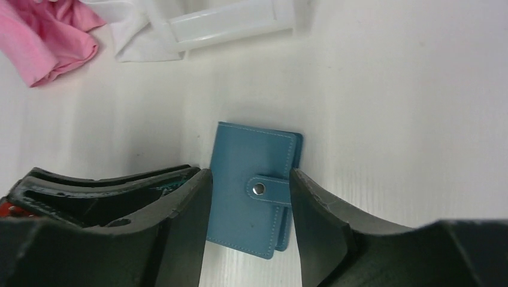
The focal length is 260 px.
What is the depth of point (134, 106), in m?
0.272
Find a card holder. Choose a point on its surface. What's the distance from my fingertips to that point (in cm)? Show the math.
Where the fingertips would meet: pixel (249, 173), depth ≈ 15.0 cm
Card holder: pixel (256, 152), depth ≈ 22.0 cm
Forward = object depth - fingertip depth = 22.0 - 15.0 = 7.0 cm
Right of the fingertips ≈ 0.5 cm
Down from the fingertips ≈ -1.0 cm
Total distance = sqrt(forward^2 + right^2 + down^2) = sqrt(7.0^2 + 0.5^2 + (-1.0)^2) = 7.1 cm
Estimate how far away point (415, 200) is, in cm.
20.3
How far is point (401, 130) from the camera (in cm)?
21.0
